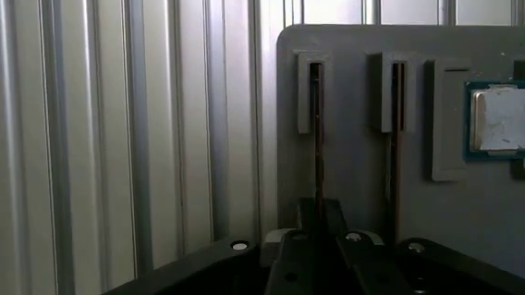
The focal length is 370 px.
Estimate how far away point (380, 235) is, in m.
0.18
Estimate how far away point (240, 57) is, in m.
0.18
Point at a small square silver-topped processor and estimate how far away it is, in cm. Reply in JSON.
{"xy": [502, 107], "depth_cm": 16.9}
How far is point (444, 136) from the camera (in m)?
0.17
